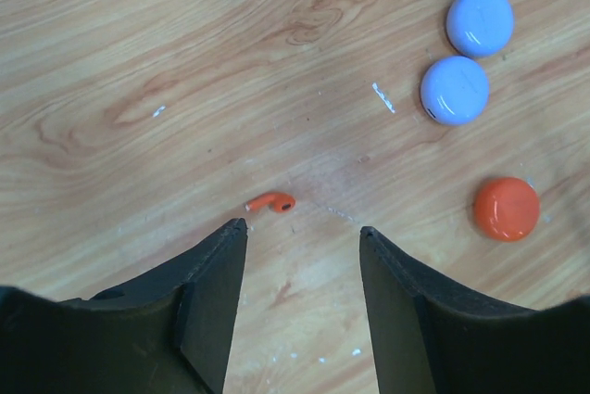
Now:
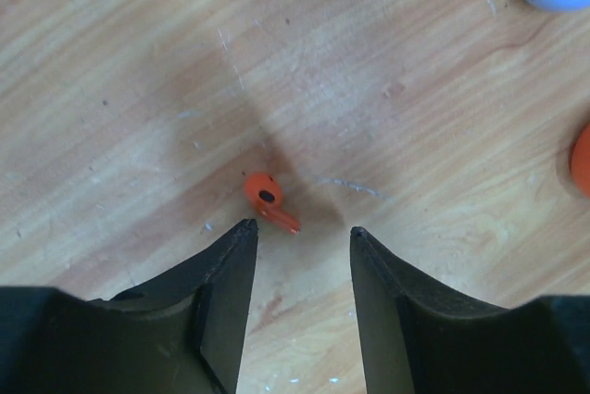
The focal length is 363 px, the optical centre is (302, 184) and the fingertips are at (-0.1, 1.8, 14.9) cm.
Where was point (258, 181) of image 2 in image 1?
[284, 202]
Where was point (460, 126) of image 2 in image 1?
[403, 184]
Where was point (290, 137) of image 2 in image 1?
[305, 179]
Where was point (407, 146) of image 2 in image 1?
[372, 192]
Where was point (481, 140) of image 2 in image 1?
[416, 193]
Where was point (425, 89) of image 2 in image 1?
[381, 160]
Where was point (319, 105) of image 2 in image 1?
[322, 163]
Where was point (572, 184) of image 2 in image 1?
[479, 228]
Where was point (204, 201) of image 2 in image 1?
[251, 212]
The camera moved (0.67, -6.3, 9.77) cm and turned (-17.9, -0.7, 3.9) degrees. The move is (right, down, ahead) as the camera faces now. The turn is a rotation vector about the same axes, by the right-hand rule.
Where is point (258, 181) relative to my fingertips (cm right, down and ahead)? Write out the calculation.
Same point in image 1: (284, 202)
Lens distortion: small
Corrected for the turn = (284, 202) rotated by (17.9, 0.7, -3.9) degrees = (285, 88)
Parallax in y = 88 - 181 = -93 px
Pixels from centre = 88 - 184 = -96 px
Depth = (focal length * move down - pixels from centre * move ahead) / parallax = (363 * (-6.3) - (-96) * 9.77) / (-93) = (-2286.9 - (-937.92)) / (-93) = -1348.98 / (-93) = 14.5 cm
Right of the camera = (x - centre x) * depth / focal length = (258 - 302) * 14.5 / 363 = -1.8 cm
Down from the camera = (y - centre y) * depth / focal length = (181 - 184) * 14.5 / 363 = -0.1 cm
From the fingertips = (right, down, depth) - fingertips = (-1.8, -0.1, 14.5) - (-0.1, 1.8, 14.9) = (-1.7, -1.9, -0.4) cm
Is that point where the fingertips would close? maybe
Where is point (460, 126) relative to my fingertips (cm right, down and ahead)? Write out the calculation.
Same point in image 1: (403, 184)
Lens distortion: small
Corrected for the turn = (403, 184) rotated by (17.9, 0.7, -3.9) degrees = (409, 59)
Parallax in y = 59 - 126 = -67 px
Pixels from centre = 59 - 184 = -125 px
Depth = (focal length * move down - pixels from centre * move ahead) / parallax = (363 * (-6.3) - (-125) * 9.77) / (-67) = (-2286.9 - (-1221.25)) / (-67) = -1065.65 / (-67) = 15.9 cm
Right of the camera = (x - centre x) * depth / focal length = (460 - 302) * 15.9 / 363 = 6.9 cm
Down from the camera = (y - centre y) * depth / focal length = (126 - 184) * 15.9 / 363 = -2.5 cm
From the fingertips = (right, down, depth) - fingertips = (6.9, -2.5, 15.9) - (-0.1, 1.8, 14.9) = (7.0, -4.3, 1.0) cm
Is that point where the fingertips would close? no
